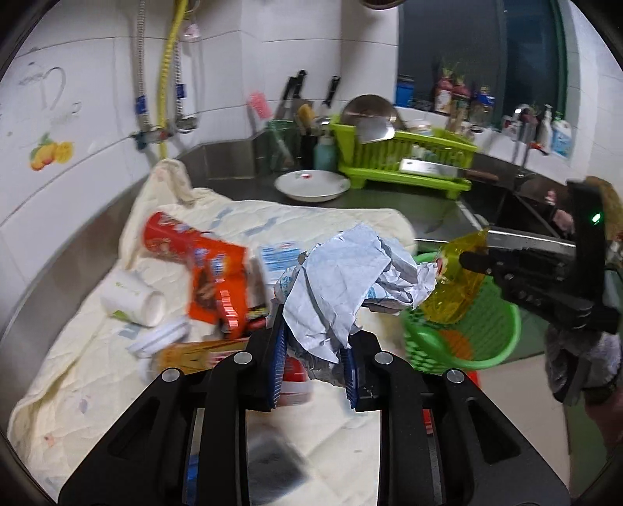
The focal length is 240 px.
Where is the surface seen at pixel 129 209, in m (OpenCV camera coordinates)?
(-0.377, -0.086, 0.382)

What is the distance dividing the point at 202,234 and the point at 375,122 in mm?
457

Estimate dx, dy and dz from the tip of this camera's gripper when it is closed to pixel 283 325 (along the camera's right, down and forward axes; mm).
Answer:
(-13, -2, -28)

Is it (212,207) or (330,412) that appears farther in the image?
(212,207)

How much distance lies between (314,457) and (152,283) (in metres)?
0.347

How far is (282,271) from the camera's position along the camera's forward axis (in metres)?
0.276

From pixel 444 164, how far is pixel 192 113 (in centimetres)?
73.0

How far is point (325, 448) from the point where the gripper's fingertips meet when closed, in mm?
157

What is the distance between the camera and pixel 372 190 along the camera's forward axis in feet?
2.067

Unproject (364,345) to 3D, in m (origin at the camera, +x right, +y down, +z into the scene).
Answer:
(0.020, 0.037, 0.087)

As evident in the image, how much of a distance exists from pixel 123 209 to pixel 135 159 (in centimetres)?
12.7

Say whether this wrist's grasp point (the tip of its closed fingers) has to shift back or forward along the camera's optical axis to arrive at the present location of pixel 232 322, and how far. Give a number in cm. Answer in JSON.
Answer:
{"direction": "forward", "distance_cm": 10.8}

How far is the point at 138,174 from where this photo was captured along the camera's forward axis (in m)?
0.419

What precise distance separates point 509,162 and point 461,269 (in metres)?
0.981

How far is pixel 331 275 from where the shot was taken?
0.361ft

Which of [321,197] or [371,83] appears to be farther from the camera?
[371,83]

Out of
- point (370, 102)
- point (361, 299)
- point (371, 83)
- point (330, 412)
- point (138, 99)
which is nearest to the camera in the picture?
point (361, 299)

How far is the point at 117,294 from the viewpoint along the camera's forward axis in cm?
23.8

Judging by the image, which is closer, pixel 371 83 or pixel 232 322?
pixel 232 322

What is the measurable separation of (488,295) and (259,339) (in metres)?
0.518

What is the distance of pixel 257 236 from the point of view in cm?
43.1

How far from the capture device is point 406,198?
600 mm

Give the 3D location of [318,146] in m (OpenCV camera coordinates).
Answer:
(0.016, -0.311, 0.669)

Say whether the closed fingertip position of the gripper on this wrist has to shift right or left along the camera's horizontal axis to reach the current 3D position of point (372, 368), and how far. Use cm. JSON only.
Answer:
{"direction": "right", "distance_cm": 2.0}

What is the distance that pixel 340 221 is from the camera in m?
0.474

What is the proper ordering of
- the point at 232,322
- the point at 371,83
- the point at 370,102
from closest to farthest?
the point at 232,322
the point at 370,102
the point at 371,83

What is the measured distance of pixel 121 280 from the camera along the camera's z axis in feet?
0.827
